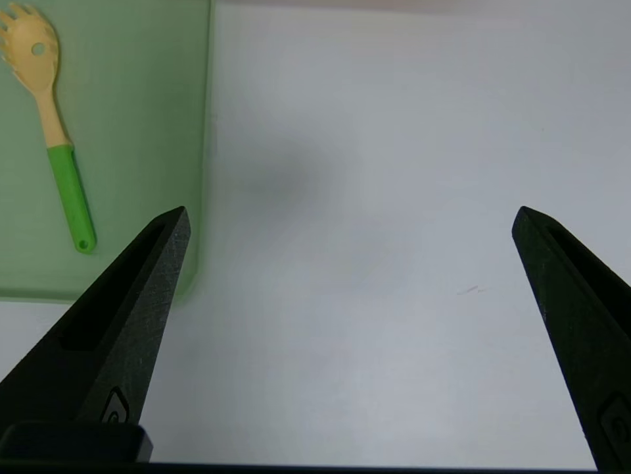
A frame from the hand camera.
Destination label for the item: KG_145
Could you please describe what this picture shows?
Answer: A pasta-fork-like utensil lies on a green tray at the left of a mostly empty white surface, with two dark gripper fingers reaching in from the sides.
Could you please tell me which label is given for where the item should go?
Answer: KG_145
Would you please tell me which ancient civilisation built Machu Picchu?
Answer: The Inca
Let me know whether the spot at (x=225, y=440) is farther from the camera than 7 in. (yes/no)
Answer: yes
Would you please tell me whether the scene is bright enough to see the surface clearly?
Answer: Yes, it is bright enough
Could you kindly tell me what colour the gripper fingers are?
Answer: Black
Say the depth of the green handle at (x=71, y=195). In inches, please. Use a full sentence.
Answer: The camera is separated from the green handle at (x=71, y=195) by 11.7 in.
